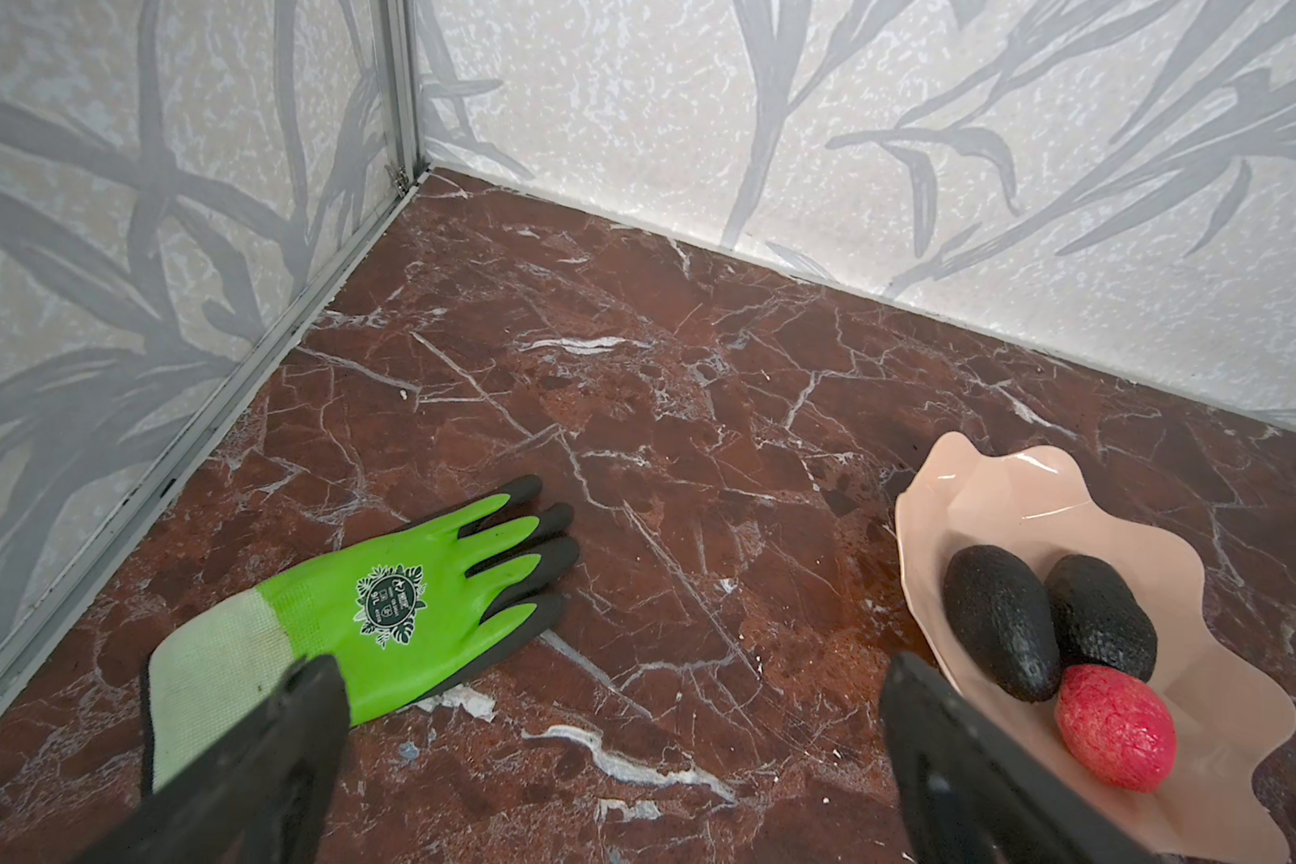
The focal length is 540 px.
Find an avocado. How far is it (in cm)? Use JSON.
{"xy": [995, 596], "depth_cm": 36.4}
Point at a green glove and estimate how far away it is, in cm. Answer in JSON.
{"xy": [424, 603], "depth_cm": 32.7}
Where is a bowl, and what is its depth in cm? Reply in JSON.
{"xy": [1016, 502], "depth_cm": 44.0}
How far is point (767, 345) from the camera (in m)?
0.546
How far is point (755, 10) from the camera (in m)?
0.494
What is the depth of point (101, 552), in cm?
36.9
